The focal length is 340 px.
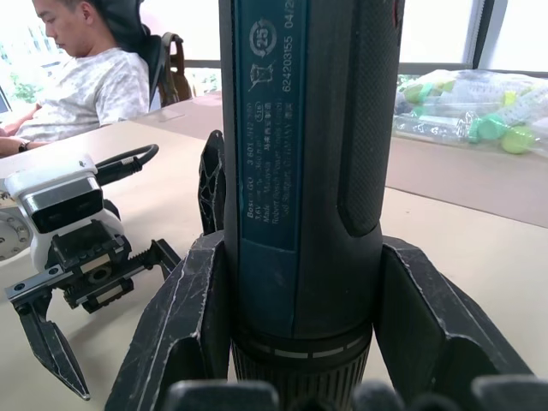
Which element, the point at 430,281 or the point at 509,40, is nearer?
the point at 430,281

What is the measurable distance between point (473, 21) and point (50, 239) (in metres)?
0.962

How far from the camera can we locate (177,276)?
7.0 centimetres

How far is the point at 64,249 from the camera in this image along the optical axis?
8.20 inches

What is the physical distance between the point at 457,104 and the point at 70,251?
22.03 inches

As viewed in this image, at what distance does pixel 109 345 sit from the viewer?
233mm

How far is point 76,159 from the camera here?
21.1 cm

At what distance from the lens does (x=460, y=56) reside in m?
0.827

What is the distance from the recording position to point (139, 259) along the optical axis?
0.252m

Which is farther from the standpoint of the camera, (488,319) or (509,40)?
(509,40)

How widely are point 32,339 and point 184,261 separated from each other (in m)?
0.169

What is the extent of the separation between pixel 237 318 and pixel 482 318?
2.00 inches

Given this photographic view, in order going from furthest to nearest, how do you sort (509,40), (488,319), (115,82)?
(115,82), (509,40), (488,319)

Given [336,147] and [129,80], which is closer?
[336,147]

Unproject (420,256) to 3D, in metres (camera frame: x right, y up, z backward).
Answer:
(0.033, -0.012, -0.075)

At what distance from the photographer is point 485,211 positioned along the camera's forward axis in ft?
1.089

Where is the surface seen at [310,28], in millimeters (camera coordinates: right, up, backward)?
(6, 29, -56)

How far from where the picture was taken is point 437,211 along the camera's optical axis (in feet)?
1.115

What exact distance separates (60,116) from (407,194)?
3.631 feet

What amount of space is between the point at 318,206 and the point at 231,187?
0.019 metres

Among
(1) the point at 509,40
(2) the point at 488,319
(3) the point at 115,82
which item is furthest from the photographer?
(3) the point at 115,82

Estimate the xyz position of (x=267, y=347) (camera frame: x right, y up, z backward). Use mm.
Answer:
(-2, -33, -76)

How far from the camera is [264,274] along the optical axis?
70mm
